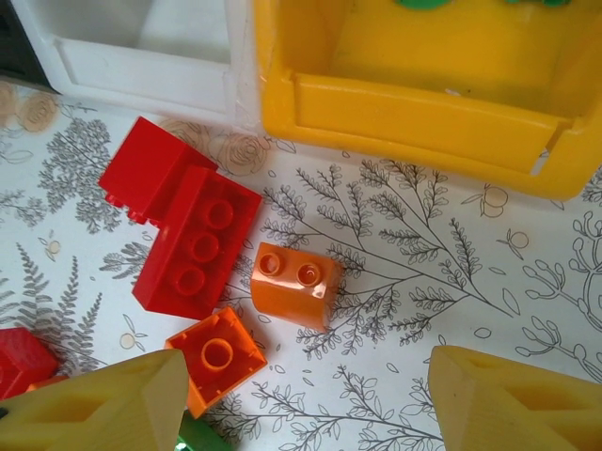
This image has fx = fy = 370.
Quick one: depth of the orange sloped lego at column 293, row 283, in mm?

142 mm

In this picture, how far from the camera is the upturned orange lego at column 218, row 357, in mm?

157 mm

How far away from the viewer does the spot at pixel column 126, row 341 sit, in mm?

188 mm

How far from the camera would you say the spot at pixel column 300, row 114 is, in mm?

143 mm

